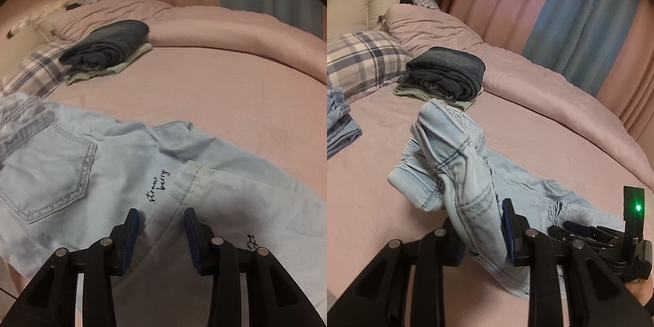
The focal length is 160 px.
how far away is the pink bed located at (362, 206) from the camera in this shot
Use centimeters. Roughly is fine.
14 centimeters
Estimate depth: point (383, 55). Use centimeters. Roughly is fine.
30 centimeters
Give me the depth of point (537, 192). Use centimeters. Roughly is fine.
25 centimeters
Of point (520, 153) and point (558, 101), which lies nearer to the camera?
Point (520, 153)
